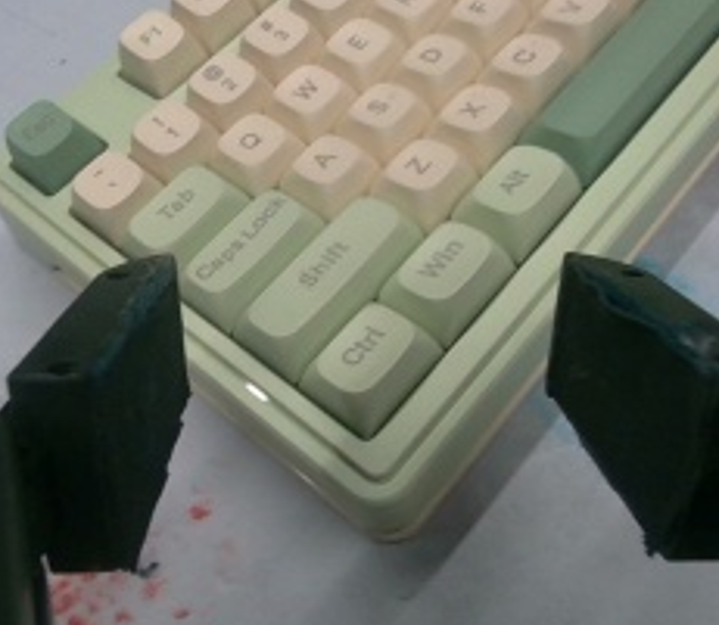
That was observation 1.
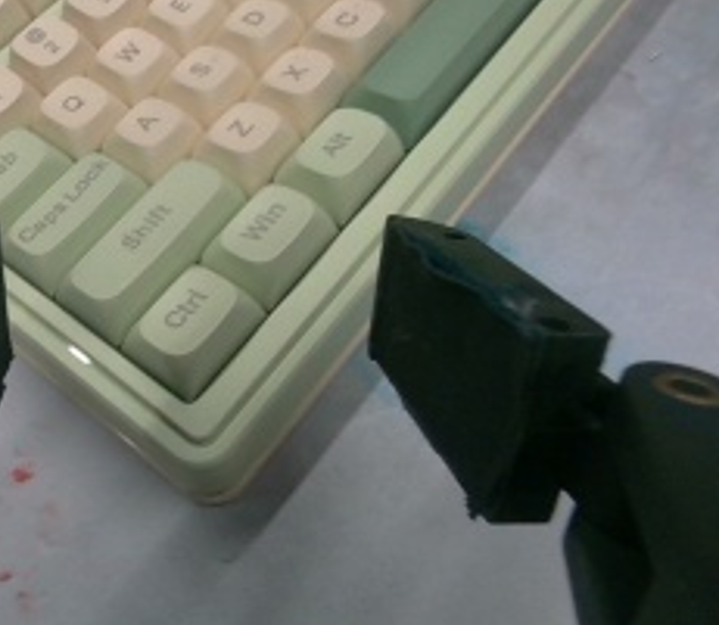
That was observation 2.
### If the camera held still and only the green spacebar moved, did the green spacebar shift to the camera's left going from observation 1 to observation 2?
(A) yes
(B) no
A

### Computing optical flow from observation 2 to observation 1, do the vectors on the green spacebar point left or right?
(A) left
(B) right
B

